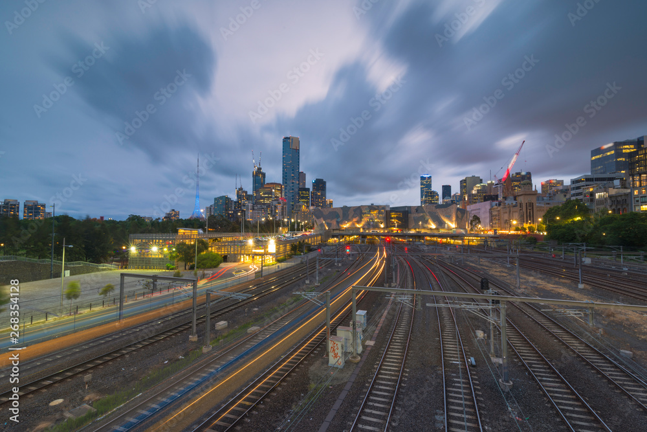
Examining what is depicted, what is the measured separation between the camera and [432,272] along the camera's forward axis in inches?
2088

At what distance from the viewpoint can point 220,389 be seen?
1282 centimetres

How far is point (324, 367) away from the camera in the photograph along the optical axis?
596 inches

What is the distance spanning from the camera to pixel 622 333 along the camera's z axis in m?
19.2

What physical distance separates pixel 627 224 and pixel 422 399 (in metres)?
69.8

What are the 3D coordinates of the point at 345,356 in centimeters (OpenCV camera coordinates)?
(131, 850, 1592)

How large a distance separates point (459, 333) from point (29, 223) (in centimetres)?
11193

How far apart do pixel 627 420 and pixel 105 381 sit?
24134 mm

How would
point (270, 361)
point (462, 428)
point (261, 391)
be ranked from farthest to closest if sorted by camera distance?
point (270, 361) > point (261, 391) > point (462, 428)

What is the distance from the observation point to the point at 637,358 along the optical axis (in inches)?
609

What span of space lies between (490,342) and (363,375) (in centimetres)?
915

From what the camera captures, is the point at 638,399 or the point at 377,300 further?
the point at 377,300

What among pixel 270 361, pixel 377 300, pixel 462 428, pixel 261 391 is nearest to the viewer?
pixel 462 428

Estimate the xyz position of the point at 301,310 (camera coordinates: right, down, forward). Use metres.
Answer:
(-2.14, 9.34, 26.02)

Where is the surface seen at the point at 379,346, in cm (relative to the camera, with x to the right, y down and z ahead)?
(382, 893, 1797)

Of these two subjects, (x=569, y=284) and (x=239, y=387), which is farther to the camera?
(x=569, y=284)

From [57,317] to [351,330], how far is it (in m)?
27.0

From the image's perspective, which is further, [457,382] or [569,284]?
[569,284]

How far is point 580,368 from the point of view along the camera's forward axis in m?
14.5

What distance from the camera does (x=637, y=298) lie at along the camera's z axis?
2736 centimetres

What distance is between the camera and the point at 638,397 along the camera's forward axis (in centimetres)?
1192

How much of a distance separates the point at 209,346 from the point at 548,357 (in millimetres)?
21167

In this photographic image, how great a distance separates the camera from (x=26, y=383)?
13570 mm
